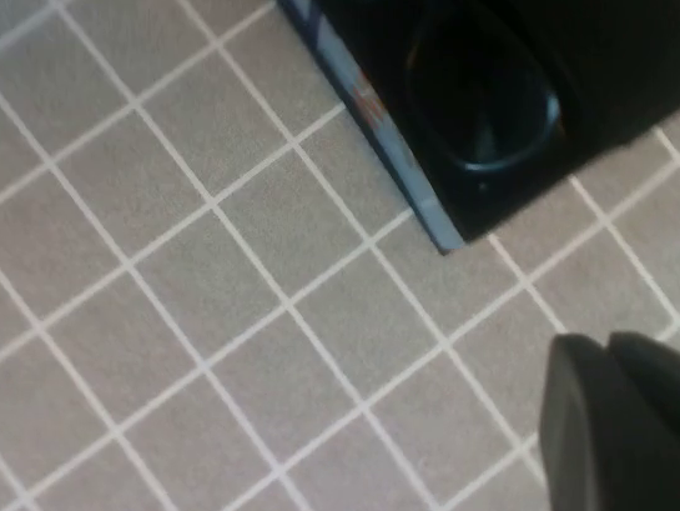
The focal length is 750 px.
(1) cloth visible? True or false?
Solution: False
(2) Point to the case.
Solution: (348, 81)
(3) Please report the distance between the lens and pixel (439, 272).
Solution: I'd estimate 0.294 metres.
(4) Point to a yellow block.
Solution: I don't see any yellow block in this image.
